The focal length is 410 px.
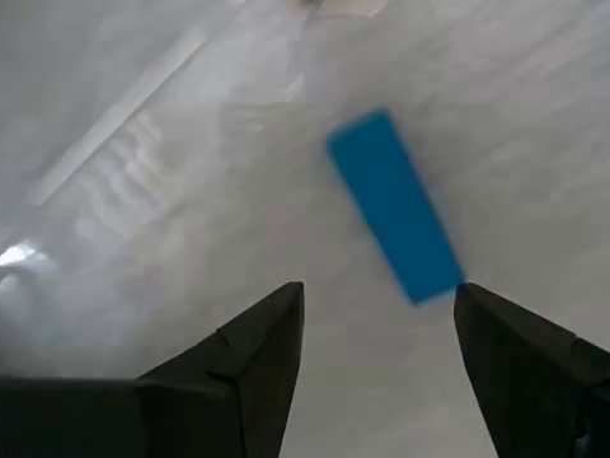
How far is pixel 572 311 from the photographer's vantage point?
0.178 m

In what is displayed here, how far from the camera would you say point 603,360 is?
0.062 metres

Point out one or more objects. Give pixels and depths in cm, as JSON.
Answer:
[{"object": "blue bar", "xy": [393, 208], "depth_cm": 15.0}]

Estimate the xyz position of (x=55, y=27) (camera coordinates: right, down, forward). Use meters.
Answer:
(-0.087, -0.070, 0.149)

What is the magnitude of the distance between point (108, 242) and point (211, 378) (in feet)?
0.452

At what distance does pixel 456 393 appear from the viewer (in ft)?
0.651

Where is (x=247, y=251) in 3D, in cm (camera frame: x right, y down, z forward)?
(-2.4, 0.9, 17.7)

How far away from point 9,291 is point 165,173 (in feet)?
0.314

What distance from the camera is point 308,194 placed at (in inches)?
6.52

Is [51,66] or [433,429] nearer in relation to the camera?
[51,66]

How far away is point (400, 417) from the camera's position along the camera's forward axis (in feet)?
0.677

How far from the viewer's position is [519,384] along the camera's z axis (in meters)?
0.072

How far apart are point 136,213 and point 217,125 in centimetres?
5.1

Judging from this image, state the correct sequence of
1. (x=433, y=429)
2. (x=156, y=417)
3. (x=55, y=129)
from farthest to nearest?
(x=433, y=429)
(x=55, y=129)
(x=156, y=417)

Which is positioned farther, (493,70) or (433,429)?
(433,429)

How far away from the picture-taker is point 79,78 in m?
0.155

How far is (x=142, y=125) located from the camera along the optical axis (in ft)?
0.524

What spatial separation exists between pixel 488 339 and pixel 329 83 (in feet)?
0.344
